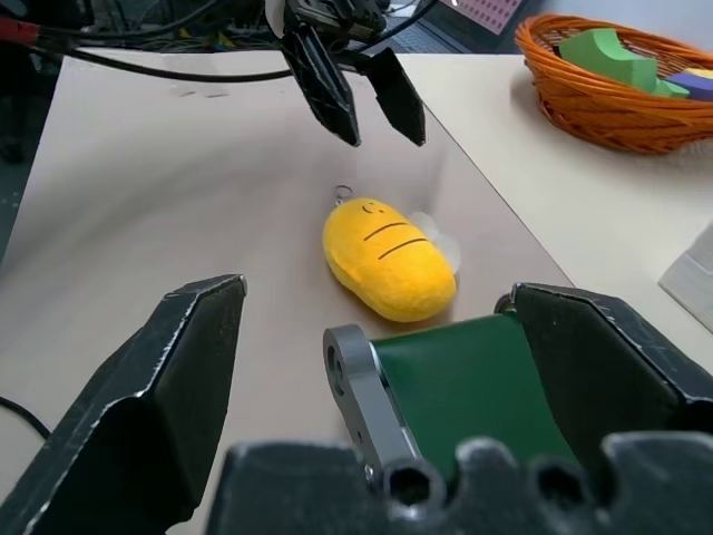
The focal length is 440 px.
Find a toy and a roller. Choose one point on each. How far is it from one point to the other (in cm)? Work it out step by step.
Toy: pixel (390, 258), depth ≈ 26.6 cm
Roller: pixel (358, 390), depth ≈ 17.9 cm
Offset in the image plane ≈ 5.9 cm
Depth offset = 26.6 − 17.9 = 8.7 cm
Distance = √(offset in the image plane² + depth offset²) = √(5.9² + 8.7²) = 10.5 cm
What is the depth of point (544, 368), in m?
0.090
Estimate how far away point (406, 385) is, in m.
0.184
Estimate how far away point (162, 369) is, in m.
0.060
